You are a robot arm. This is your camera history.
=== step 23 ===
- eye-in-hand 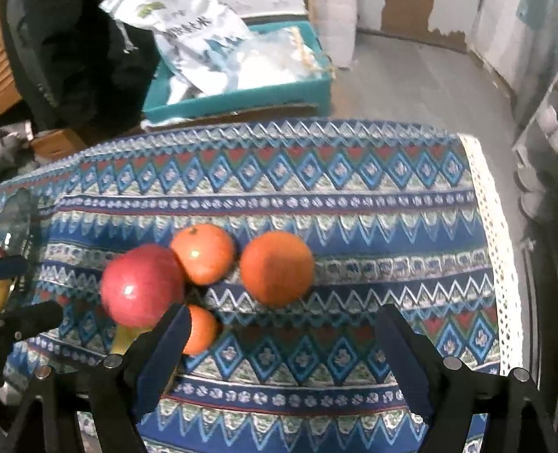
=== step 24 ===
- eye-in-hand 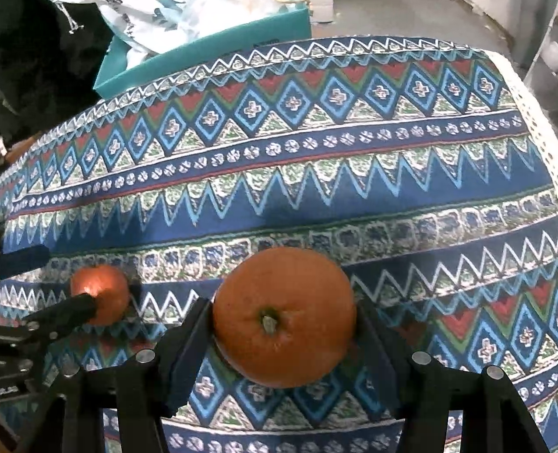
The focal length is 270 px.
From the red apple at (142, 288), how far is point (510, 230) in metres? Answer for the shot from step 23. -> 0.94
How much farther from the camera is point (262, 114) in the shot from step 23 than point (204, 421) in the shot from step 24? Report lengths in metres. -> 0.33
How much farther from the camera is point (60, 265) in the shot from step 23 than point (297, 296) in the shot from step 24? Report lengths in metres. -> 0.18
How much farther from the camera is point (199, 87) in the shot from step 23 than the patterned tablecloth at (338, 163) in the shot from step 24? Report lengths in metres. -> 0.28
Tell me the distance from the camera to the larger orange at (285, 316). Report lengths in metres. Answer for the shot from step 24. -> 0.09
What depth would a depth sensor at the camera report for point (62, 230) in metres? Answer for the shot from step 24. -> 0.21
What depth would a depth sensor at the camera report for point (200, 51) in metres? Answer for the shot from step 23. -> 0.42
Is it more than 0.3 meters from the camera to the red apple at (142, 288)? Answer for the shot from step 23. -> Nope
